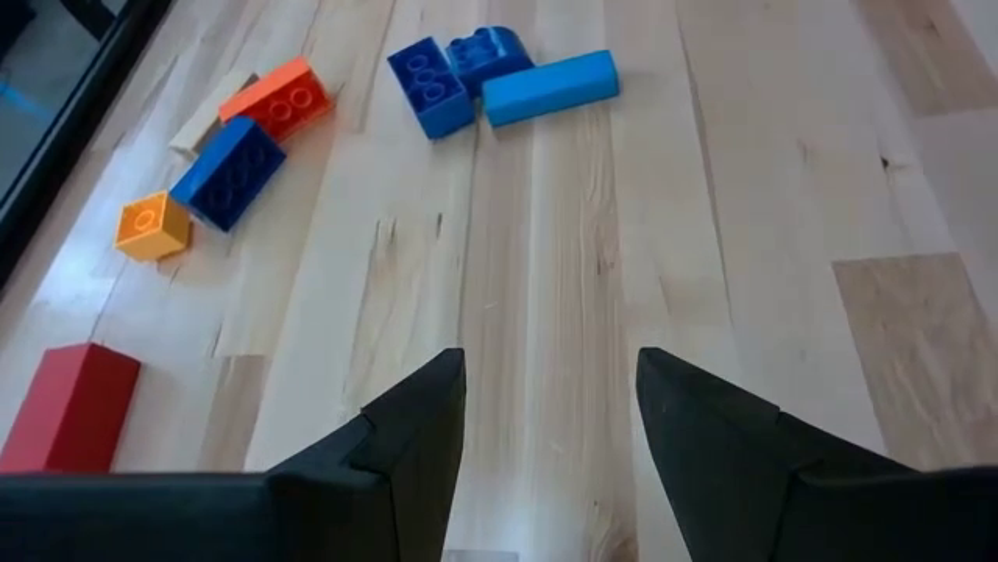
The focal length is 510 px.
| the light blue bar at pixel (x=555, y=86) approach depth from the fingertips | 21 cm. |
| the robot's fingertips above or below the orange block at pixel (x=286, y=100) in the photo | Below. |
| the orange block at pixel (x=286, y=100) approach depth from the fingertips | 25 cm. |
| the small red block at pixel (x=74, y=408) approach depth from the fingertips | 11 cm. |
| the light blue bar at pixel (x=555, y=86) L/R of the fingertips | Right. |
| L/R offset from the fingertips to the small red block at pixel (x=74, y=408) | 21 cm left. |
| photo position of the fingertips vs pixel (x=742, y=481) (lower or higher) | Higher. |
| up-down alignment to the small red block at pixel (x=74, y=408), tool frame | 8 cm down. |
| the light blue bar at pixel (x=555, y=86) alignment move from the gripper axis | 2 cm right / 6 cm up. |
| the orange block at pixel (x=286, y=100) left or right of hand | Left. |
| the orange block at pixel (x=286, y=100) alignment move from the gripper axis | 15 cm left / 6 cm up. |
